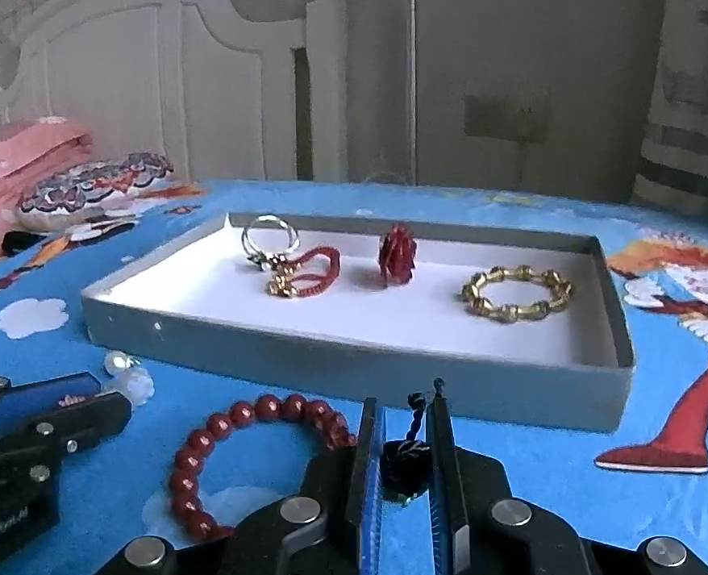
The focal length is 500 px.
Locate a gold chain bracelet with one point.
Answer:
(518, 293)

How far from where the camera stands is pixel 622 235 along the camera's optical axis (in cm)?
42.3

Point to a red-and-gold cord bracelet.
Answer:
(304,273)

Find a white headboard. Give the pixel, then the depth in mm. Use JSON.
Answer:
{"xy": [143, 28], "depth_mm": 1137}

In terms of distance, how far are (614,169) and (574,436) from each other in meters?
0.900

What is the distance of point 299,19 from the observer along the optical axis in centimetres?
100.1

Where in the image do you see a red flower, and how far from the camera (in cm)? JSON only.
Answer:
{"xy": [396, 253], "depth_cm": 31.3}

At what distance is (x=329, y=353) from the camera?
21.2cm

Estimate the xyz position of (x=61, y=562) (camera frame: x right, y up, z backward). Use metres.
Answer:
(-0.107, -0.096, -0.135)

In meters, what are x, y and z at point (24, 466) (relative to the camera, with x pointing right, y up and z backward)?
(-0.107, -0.056, -0.126)

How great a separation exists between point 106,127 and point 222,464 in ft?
4.610

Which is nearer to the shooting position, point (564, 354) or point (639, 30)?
point (564, 354)

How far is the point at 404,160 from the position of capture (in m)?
1.061

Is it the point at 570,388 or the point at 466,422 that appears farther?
the point at 466,422

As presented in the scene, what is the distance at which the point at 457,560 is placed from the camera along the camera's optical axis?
64 millimetres

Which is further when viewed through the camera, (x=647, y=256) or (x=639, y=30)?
(x=639, y=30)

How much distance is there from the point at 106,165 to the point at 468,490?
3.816 ft

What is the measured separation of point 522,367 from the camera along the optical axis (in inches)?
7.22

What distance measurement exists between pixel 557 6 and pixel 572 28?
5.5cm

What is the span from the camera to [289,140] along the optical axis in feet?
3.674

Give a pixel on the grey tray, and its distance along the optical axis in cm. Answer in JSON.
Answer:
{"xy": [361, 363], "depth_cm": 20.8}

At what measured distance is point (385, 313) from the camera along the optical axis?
295 millimetres
